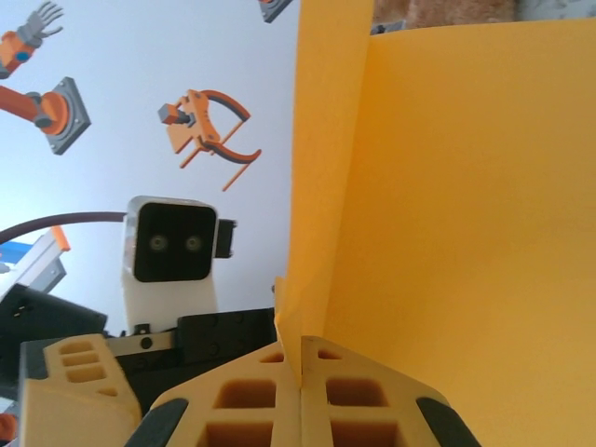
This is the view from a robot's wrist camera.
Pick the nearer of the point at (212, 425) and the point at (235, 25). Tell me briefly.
Closer: the point at (212, 425)

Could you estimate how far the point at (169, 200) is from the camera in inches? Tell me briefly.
The depth is 7.5 inches.

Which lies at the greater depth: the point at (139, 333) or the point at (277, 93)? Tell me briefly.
The farther one is the point at (277, 93).

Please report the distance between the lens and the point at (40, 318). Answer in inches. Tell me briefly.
Roughly 8.3 inches.

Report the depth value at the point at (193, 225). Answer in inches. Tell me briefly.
Around 7.7 inches.

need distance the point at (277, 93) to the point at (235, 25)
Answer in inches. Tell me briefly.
approx 5.2 inches

